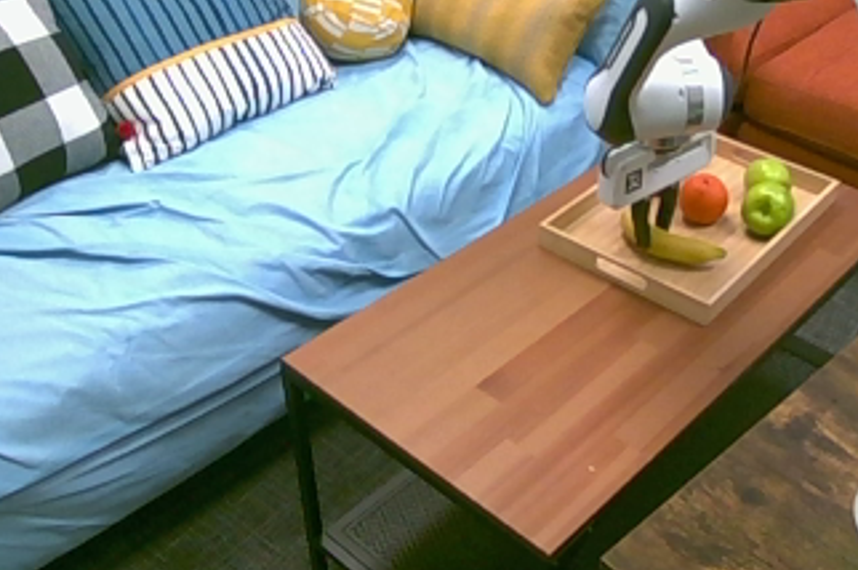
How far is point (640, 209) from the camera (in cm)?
147.3
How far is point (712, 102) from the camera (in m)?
1.271
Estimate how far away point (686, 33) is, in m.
1.126
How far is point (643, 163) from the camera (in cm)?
141.3
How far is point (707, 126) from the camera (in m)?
1.293
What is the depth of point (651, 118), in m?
1.258
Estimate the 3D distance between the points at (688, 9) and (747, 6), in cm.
6.1
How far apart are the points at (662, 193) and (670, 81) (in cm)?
26.7
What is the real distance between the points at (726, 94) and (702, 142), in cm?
20.9
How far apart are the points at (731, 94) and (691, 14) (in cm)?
19.9
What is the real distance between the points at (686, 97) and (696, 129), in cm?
4.9
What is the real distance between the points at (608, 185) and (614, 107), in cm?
18.1
